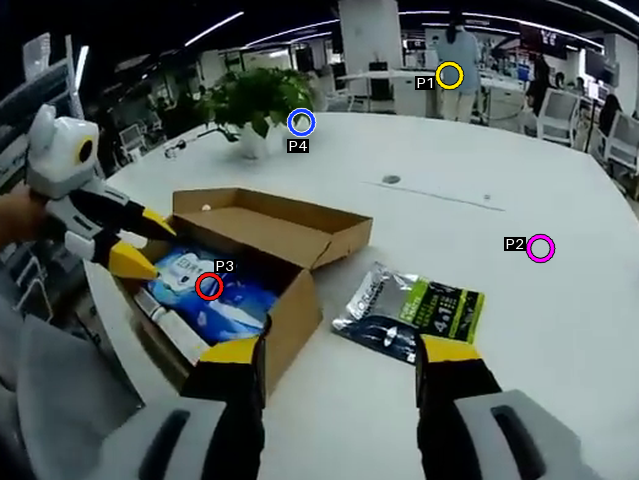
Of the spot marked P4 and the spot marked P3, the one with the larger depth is the spot marked P4.
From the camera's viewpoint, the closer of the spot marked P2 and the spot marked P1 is the spot marked P2.
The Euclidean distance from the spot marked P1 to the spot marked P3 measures 280.0 cm.
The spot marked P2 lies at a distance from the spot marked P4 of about 103.8 cm.
